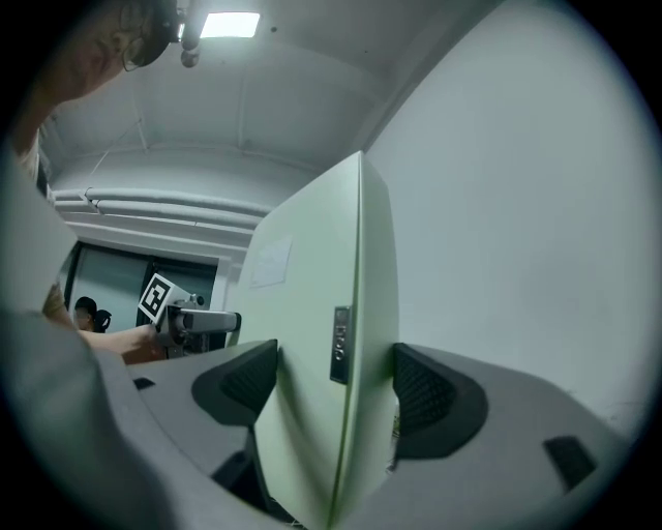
Depth reading at the surface at (430, 187)?
A. 54 cm
B. 36 cm
A
camera to the surface at (431, 151) distance pls
A. 153 cm
B. 90 cm
C. 52 cm
C
Work out how far the surface at (462, 349) is from the surface at (307, 318).
A. 30 cm
B. 53 cm
B
